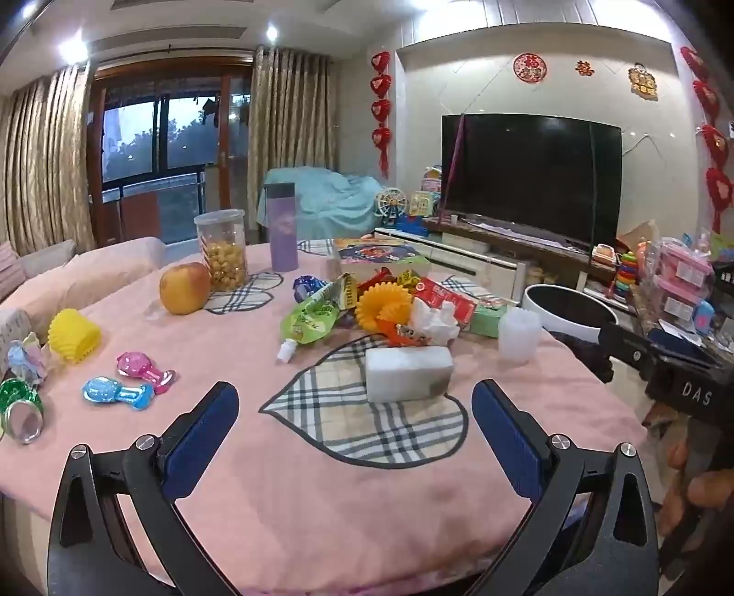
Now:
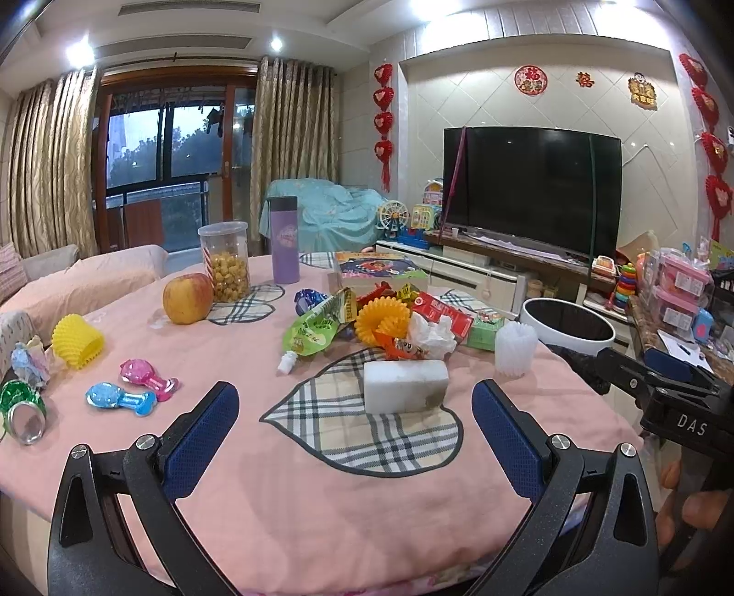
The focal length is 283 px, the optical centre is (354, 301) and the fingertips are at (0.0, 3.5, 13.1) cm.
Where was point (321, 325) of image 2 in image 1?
[320, 312]
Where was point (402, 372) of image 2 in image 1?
[405, 359]
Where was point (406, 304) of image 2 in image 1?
[407, 290]
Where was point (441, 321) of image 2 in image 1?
[443, 306]
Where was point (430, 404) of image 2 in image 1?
[433, 392]
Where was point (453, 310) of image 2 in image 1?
[455, 296]
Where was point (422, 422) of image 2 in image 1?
[426, 410]
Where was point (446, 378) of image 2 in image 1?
[450, 364]
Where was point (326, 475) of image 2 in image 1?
[328, 467]
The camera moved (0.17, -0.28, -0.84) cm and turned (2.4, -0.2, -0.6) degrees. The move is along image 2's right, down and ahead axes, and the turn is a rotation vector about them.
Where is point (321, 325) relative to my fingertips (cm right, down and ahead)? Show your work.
Match in image 1: (320, 312)
Lens distortion: small
Corrected for the turn = (320, 312) rotated by (-2.4, 0.2, 0.6) degrees = (321, 324)
Disparity in y = 324 - 325 = -1 px, too small to triangulate
Depth ≈ 34.5 cm
Right of the camera = (x - centre x) × depth / focal length = (321 - 354) × 34.5 / 283 = -4.0 cm
Down from the camera = (y - centre y) × depth / focal length = (325 - 301) × 34.5 / 283 = 2.9 cm
From the fingertips = (right, down, depth) - fingertips = (-4.0, 2.9, 34.5) - (0.0, 3.5, 13.1) = (-4.0, -0.6, 21.4) cm
Would closing now pinch that exact spot? no
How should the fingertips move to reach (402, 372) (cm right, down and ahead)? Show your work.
Match in image 1: (405, 359)
Lens distortion: small
Corrected for the turn = (405, 359) rotated by (-2.4, 0.2, 0.6) degrees = (406, 372)
Disparity in x = 406 - 402 = 4 px, too small to triangulate
Depth ≈ 24.6 cm
Right of the camera ≈ 4.4 cm
Down from the camera ≈ 6.4 cm
From the fingertips = (right, down, depth) - fingertips = (4.4, 6.4, 24.6) - (0.0, 3.5, 13.1) = (4.4, 2.9, 11.5) cm
Would closing now pinch that exact spot? no
